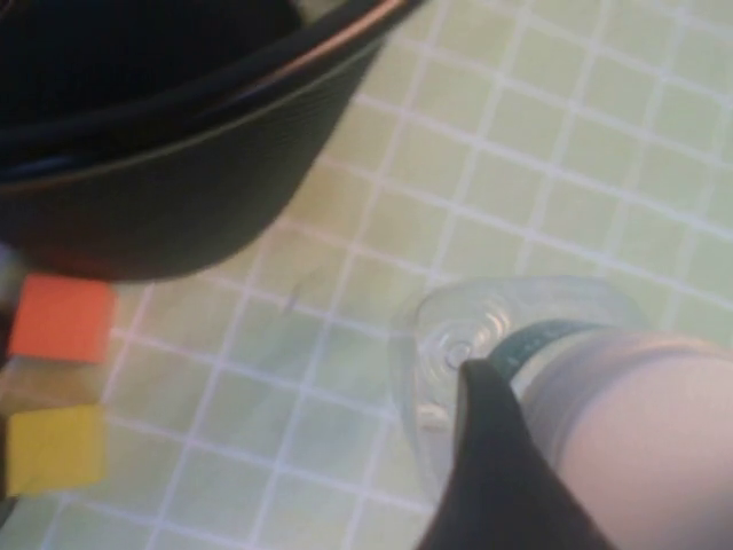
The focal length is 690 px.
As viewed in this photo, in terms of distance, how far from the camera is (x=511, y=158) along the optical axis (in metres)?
0.345

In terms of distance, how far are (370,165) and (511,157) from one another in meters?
0.071

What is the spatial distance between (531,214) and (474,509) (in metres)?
0.281

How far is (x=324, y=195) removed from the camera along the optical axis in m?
0.330

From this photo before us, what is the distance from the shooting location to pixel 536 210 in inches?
13.47

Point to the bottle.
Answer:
(481, 345)

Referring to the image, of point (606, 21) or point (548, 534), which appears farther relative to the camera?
point (606, 21)

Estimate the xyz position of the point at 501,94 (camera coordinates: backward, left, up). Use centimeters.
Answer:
(-35.2, -6.9, 9.8)

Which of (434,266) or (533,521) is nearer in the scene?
(533,521)

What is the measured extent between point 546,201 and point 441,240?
0.188 ft

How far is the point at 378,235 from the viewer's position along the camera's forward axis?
0.330 metres

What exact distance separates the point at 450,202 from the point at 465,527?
276 mm

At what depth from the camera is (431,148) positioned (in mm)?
342

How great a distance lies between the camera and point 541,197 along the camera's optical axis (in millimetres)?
344

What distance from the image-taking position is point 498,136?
13.65 inches

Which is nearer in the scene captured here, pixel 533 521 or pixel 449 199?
pixel 533 521

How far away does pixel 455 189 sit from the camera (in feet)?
1.112

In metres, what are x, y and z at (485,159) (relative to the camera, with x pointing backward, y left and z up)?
(-0.344, -0.060, 0.064)
